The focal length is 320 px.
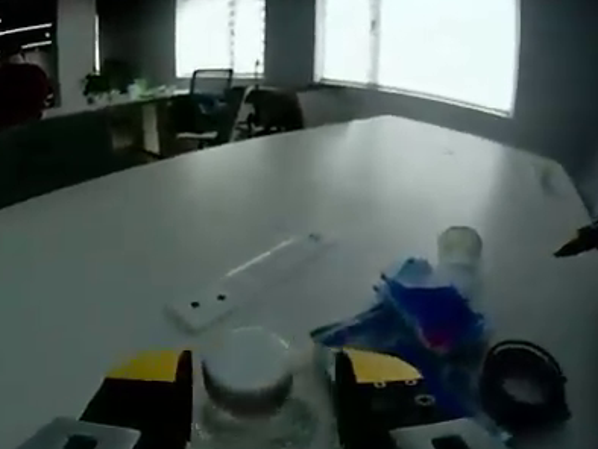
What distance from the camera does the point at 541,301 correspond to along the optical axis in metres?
0.360

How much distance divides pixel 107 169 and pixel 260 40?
8.477ft

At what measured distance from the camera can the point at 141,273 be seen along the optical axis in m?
0.426

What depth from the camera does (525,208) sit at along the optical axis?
614 mm

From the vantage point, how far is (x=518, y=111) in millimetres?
1700

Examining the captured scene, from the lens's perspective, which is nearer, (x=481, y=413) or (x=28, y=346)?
(x=481, y=413)

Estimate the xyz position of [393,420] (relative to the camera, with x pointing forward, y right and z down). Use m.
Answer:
(0.065, 0.023, 0.048)

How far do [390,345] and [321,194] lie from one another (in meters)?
0.406

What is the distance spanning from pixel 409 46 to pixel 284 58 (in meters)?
1.157

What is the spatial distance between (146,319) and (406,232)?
1.383 ft

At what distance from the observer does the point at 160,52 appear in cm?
367.3

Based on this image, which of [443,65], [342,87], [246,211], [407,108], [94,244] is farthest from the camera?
[342,87]

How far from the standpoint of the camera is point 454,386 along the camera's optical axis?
0.267 metres

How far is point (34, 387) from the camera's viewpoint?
0.229 meters

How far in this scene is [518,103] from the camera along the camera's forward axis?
5.518 feet

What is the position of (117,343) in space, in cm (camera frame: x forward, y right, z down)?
(31.1, -20.4, 14.1)

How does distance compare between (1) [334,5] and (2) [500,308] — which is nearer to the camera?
(2) [500,308]

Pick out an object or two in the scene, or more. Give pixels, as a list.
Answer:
- clear plastic water bottle [249,416]
